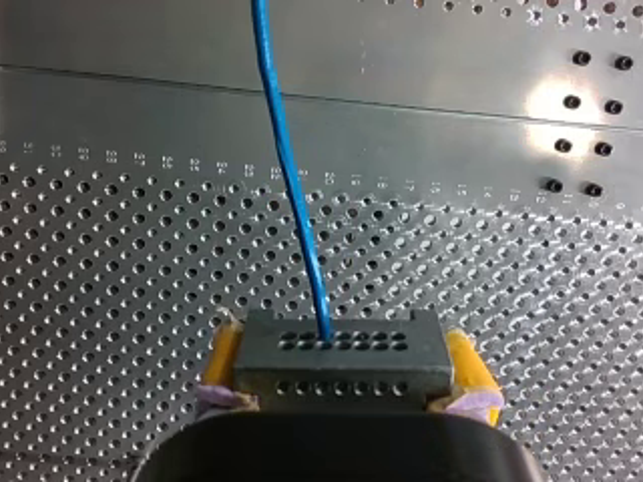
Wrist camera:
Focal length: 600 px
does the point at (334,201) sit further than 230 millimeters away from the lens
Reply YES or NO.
YES

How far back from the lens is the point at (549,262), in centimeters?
It's 47 centimeters away.

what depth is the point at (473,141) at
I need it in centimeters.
That's 44 centimeters.

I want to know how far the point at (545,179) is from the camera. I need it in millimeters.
About 448 millimeters from the camera.

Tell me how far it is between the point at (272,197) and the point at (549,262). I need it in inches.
Around 9 inches.

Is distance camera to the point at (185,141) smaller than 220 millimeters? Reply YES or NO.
NO

